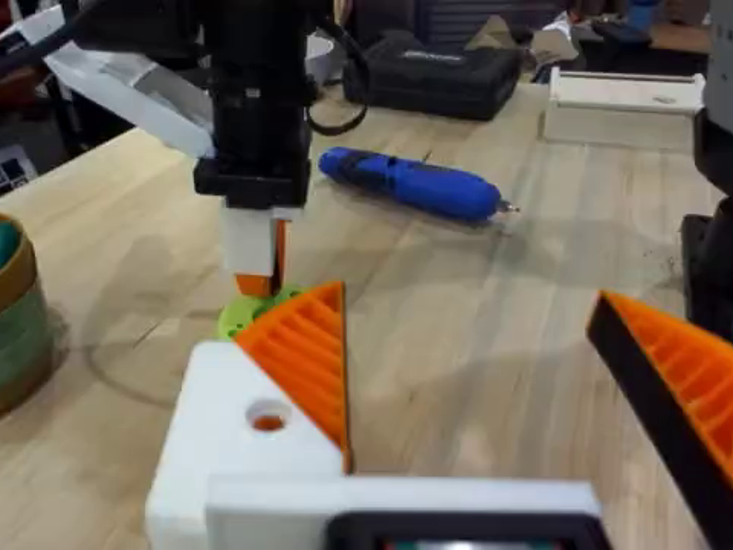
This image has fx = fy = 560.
Prompt: Where along the depth axis is the spot at 405,329, counting from the camera? A rough figure will do.
Response: 43cm

Prompt: 100cm — is the spot at 345,237 closer than that to the camera?
Response: Yes

Prompt: distance from camera to the spot at 396,51? A rough figure will do.
Response: 87cm

Prompt: Where along the depth axis is the spot at 249,135, counting from the camera? A rough figure will do.
Response: 32cm

